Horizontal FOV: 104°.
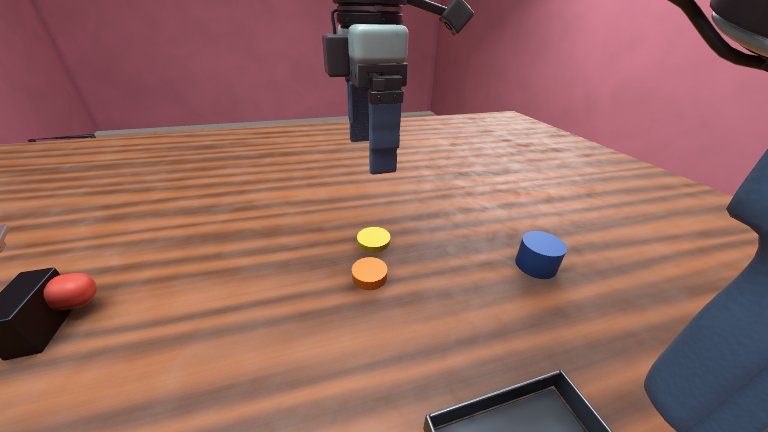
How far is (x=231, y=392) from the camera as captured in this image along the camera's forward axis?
260mm

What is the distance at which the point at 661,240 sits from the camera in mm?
456

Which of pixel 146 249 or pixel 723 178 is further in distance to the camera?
pixel 723 178

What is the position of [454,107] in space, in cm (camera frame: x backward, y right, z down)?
(-359.1, 84.1, -129.5)

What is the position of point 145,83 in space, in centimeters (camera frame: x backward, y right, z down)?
(-314.0, -248.9, -138.3)

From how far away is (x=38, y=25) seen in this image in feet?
8.696

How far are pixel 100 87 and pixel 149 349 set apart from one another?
4.084 m

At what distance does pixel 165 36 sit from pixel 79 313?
3.750m

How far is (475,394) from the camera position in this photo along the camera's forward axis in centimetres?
26.2

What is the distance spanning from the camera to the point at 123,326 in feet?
1.028

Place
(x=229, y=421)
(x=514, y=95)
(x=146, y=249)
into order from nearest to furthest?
1. (x=229, y=421)
2. (x=146, y=249)
3. (x=514, y=95)

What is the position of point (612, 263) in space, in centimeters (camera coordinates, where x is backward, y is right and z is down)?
(-41.0, 31.1, 6.5)

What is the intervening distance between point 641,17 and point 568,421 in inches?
88.07

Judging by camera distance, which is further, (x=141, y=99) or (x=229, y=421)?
(x=141, y=99)

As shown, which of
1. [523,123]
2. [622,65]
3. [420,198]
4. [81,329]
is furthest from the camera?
[622,65]

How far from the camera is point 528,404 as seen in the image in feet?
0.825

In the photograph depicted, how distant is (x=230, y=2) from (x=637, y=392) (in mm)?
3969

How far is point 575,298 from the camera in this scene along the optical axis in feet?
1.169

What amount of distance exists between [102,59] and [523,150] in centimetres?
403.5

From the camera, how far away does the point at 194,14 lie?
116.83 inches

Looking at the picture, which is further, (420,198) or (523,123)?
(523,123)

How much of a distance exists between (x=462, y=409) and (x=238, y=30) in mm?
3902

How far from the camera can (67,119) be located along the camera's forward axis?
282.8 centimetres
